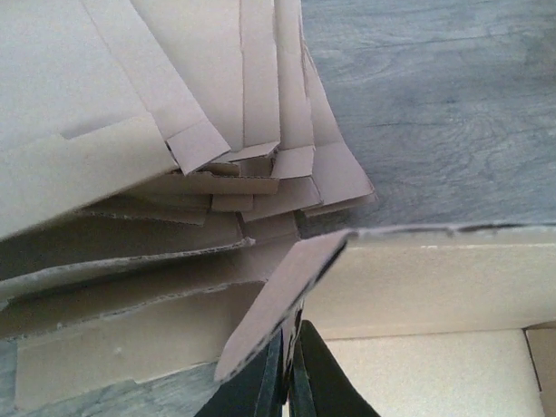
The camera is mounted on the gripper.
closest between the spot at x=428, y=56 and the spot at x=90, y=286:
the spot at x=90, y=286
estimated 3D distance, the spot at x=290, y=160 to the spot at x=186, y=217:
7.8 cm
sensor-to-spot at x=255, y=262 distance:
21.2 cm
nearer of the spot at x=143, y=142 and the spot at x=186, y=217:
the spot at x=143, y=142
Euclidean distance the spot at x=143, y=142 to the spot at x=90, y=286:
8.8 cm
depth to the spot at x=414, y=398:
22.1 cm
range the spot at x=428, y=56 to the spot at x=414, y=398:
31.1 cm
